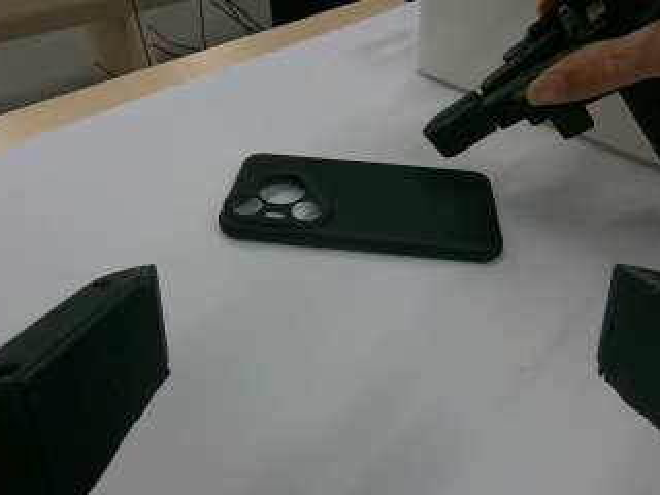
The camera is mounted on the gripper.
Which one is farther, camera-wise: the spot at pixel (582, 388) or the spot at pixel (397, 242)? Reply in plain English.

I'd go with the spot at pixel (397, 242).

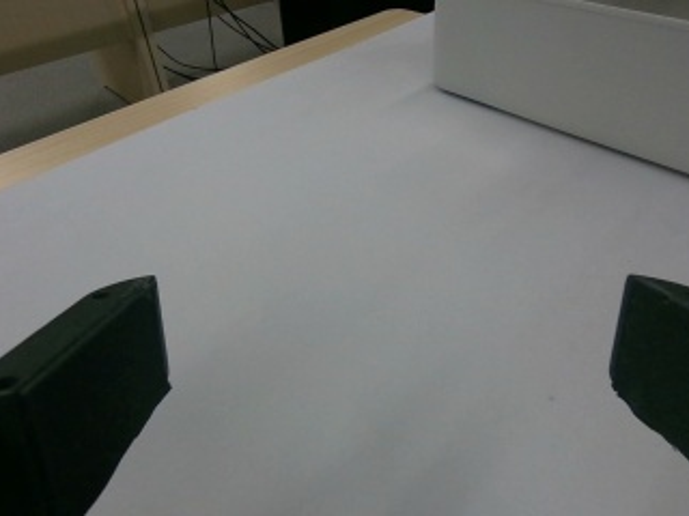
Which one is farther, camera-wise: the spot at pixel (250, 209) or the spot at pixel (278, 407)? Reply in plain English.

I'd go with the spot at pixel (250, 209).

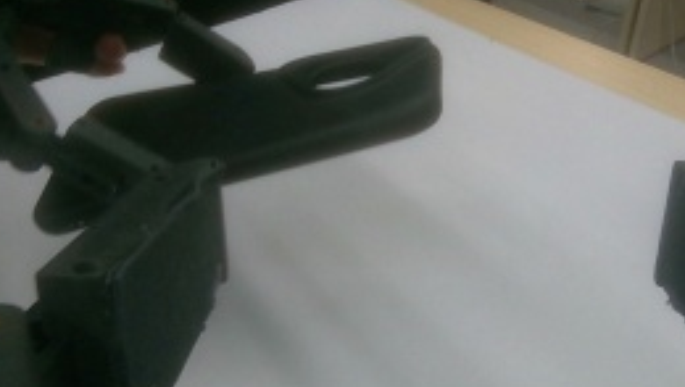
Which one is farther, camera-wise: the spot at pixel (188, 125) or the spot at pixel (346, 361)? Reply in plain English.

I'd go with the spot at pixel (346, 361).

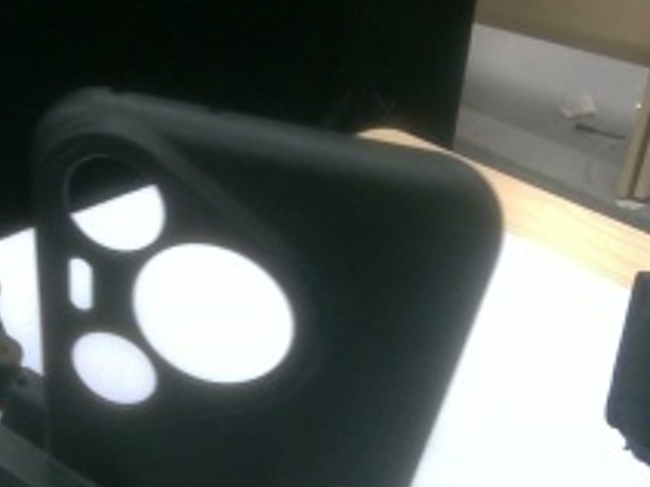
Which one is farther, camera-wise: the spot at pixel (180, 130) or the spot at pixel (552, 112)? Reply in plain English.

I'd go with the spot at pixel (552, 112).

